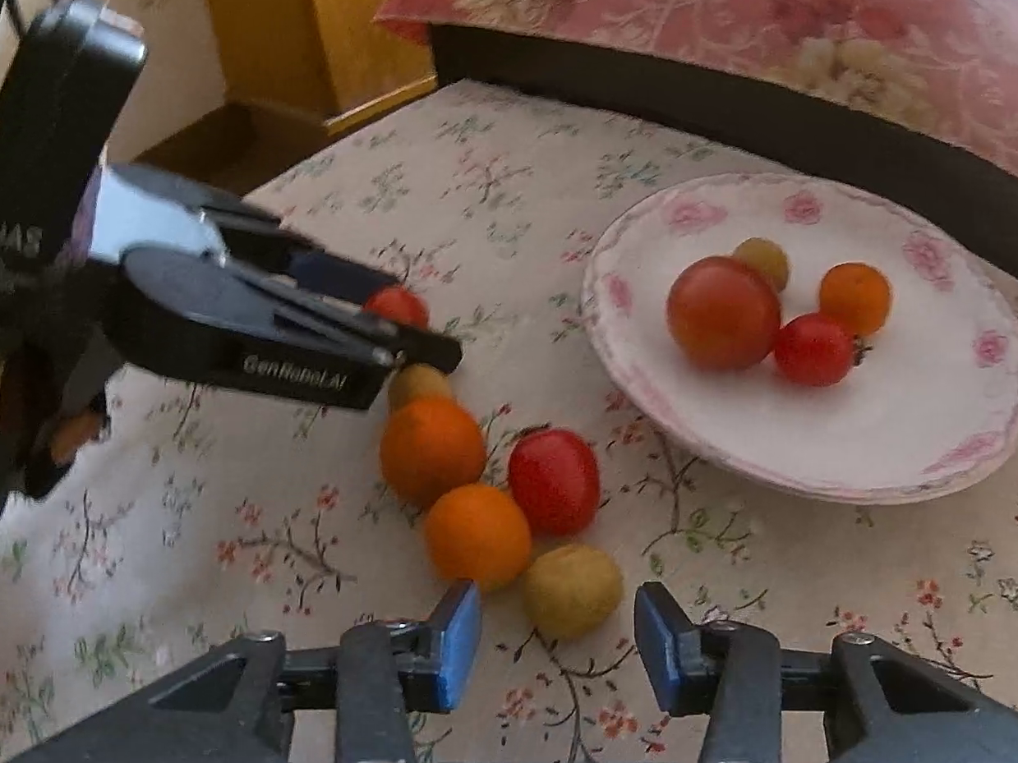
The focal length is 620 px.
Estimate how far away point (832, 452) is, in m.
0.20
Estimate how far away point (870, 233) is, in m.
0.25
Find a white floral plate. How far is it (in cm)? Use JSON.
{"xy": [927, 418], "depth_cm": 20.4}
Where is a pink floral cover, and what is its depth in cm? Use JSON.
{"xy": [913, 32], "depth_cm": 22.4}
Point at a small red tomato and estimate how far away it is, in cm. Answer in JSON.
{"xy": [552, 462], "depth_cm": 19.1}
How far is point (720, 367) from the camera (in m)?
0.22
